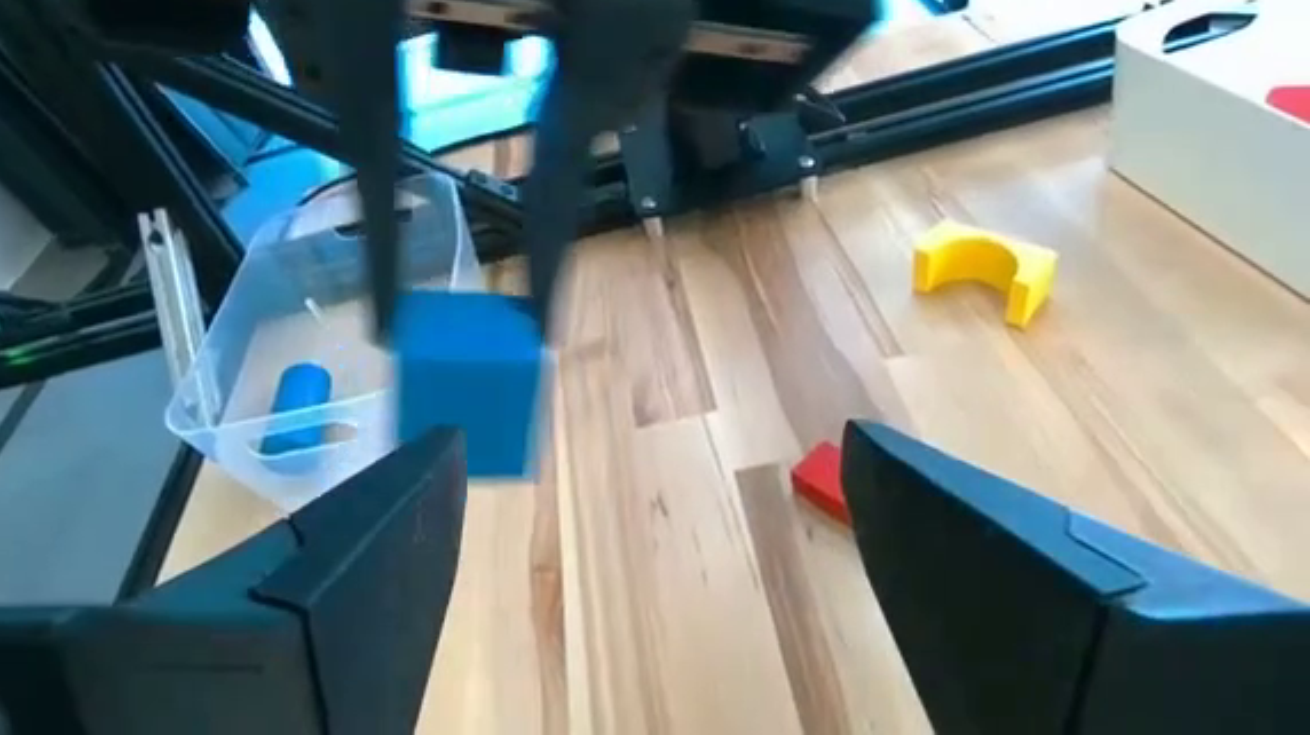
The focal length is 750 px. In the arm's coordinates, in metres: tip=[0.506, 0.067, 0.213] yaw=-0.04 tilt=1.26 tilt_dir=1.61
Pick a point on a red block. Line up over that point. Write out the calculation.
Red block: pixel (818, 470)
Going straight down, the gripper lands: below the image
Error right in the image: about 0.042 m
Error up in the image: about 0.143 m
Image right, in the arm's axes = (cos(yaw), sin(yaw)) = (cos(-0.04), sin(-0.04)) = (0.999, -0.040)
Image up, in the arm's axes = (-sin(yaw), cos(yaw)) = (0.040, 0.999)
Move = error right * image right + error up * image up = 0.042 * (0.999, -0.040) + 0.143 * (0.040, 0.999) = (0.048, 0.141) m
Goal = tip + move = (0.506, 0.067) + (0.048, 0.141) = (0.554, 0.208) m
Distance to move = sqrt(0.048^2 + 0.141^2) = 0.149 m
Lined up before moving (within 0.02 m)? 0.149 >= 0.02, so no
